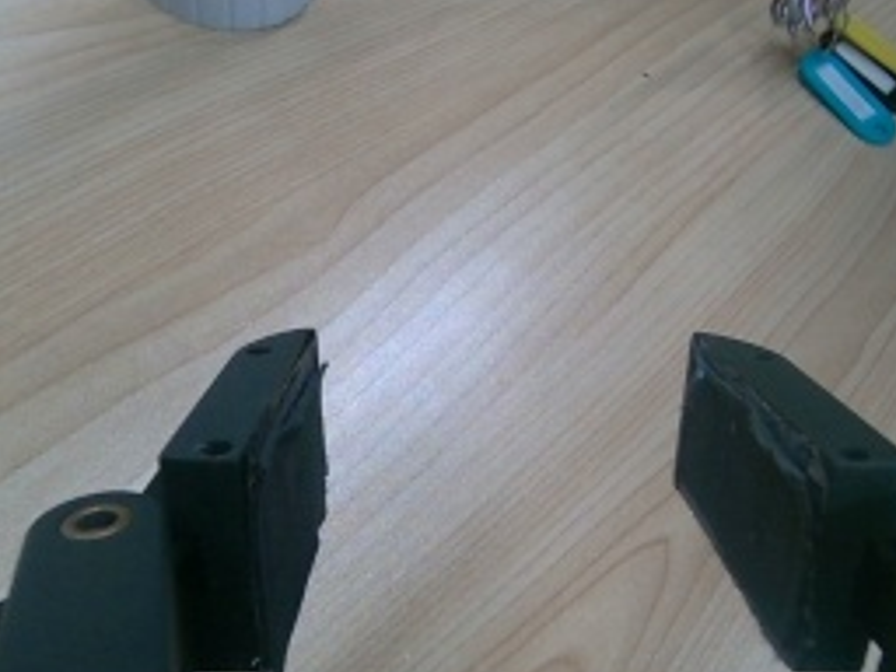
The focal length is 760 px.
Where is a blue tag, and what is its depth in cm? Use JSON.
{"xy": [827, 78], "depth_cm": 29.0}
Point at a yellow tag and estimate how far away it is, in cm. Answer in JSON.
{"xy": [859, 33], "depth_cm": 29.7}
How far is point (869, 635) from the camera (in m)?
0.080
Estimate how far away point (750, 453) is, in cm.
9.0
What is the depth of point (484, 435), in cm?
19.5
